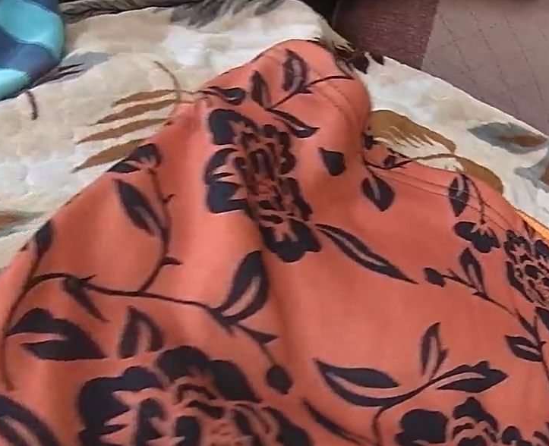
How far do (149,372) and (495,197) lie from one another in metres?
0.216

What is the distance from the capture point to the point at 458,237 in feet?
0.759

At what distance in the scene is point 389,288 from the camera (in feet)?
0.604

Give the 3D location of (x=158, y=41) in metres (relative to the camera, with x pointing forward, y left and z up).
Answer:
(0.368, 0.091, 0.158)

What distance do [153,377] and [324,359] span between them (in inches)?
2.45

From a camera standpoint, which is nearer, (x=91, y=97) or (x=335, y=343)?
(x=335, y=343)

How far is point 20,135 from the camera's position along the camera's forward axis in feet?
0.829

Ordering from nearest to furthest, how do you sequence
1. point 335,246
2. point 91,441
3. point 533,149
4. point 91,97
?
point 91,441 < point 335,246 < point 91,97 < point 533,149

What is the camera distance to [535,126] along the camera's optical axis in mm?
457

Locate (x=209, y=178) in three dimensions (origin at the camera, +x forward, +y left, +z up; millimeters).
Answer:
(188, 25, 18)

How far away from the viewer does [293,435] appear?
0.418 feet

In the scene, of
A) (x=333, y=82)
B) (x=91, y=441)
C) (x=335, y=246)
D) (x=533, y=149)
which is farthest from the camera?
(x=533, y=149)

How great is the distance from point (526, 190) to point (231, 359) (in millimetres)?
305

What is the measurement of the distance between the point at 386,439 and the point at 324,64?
18.0 cm

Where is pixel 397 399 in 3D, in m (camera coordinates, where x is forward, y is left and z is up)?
(0.154, -0.045, -0.060)

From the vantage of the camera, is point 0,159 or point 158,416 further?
point 0,159

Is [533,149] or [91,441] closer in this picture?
[91,441]

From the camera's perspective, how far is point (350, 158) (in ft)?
0.818

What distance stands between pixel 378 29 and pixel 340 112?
0.296 m

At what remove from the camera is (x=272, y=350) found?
0.505 feet

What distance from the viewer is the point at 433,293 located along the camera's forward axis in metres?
0.188

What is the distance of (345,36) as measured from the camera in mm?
491

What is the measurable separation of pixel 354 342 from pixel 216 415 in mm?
63
